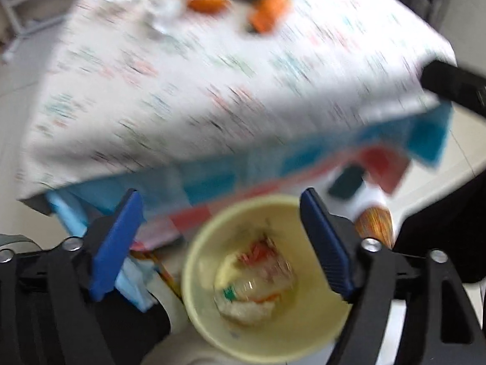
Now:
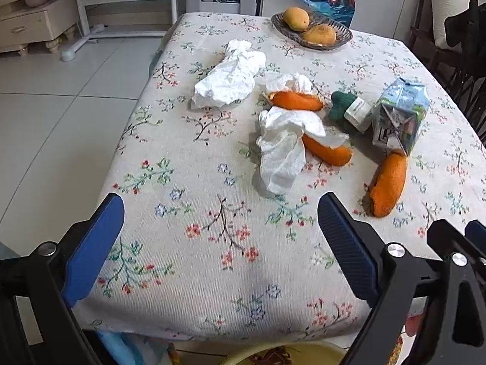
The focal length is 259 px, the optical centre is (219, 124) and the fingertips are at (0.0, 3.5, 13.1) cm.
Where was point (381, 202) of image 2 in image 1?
[262, 24]
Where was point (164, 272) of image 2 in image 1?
[89, 104]
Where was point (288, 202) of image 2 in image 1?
[177, 39]
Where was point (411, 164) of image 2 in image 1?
[296, 3]
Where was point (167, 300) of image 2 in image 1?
[91, 120]
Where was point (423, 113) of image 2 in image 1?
out of view
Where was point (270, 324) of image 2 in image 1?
[178, 116]
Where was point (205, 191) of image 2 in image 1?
[115, 51]
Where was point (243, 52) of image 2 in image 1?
out of view
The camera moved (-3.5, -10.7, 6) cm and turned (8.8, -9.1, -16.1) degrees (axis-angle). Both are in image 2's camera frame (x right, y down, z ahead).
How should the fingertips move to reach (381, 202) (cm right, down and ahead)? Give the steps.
Match in image 1: (262, 24)
Lens distortion: too large to triangulate
Depth by eye ≈ 17.5 cm
Right of the camera ≈ 13.3 cm
Down from the camera ≈ 6.3 cm
From the fingertips = (right, down, depth) - fingertips = (13.3, 6.3, 17.5) - (0.0, 3.5, 13.1) = (13.3, 2.8, 4.4) cm
Between the fingers? no
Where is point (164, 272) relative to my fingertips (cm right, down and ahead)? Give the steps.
Match in image 1: (89, 104)
Lens distortion: too large to triangulate
Depth by eye ≈ 14.6 cm
Right of the camera ≈ -3.5 cm
Down from the camera ≈ 9.6 cm
From the fingertips = (right, down, depth) - fingertips = (-3.5, 9.6, 14.6) - (0.0, 3.5, 13.1) = (-3.5, 6.1, 1.5) cm
Between the fingers? no
